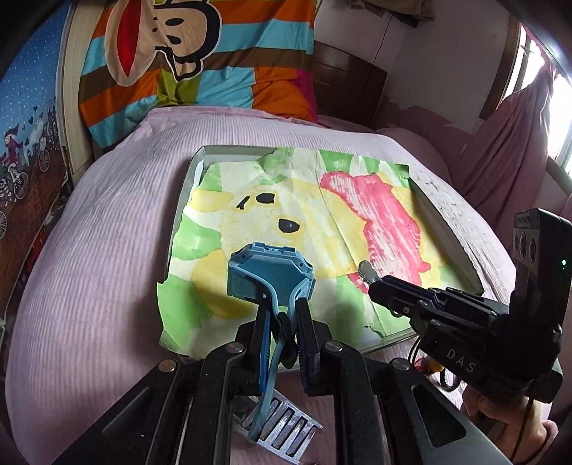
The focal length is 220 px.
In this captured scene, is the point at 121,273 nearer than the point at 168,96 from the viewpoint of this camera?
Yes

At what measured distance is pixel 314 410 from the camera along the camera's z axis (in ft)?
0.419

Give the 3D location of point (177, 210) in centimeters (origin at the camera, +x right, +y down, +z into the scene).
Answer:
(-8.9, -3.3, 17.0)

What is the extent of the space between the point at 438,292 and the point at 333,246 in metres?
0.117

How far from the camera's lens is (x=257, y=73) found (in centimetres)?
87.2

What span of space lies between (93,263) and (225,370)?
0.460 feet

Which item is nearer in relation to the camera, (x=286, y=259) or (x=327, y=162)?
(x=286, y=259)

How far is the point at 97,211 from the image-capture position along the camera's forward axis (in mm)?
155

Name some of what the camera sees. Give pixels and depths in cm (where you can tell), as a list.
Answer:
- matt blue plastic watch [270, 274]: 13.3 cm
- bedspread [89, 250]

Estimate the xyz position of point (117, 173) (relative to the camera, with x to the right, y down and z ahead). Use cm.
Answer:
(-22.7, -10.5, 22.7)

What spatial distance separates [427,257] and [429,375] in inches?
6.26

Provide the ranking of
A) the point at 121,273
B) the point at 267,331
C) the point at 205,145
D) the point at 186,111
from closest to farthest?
1. the point at 267,331
2. the point at 121,273
3. the point at 205,145
4. the point at 186,111

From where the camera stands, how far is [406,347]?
0.561 ft

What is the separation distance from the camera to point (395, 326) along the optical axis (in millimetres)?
178

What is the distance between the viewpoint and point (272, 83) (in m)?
0.905

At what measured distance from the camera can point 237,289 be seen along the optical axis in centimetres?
13.2

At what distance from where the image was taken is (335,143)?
353mm

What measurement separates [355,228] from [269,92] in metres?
1.009
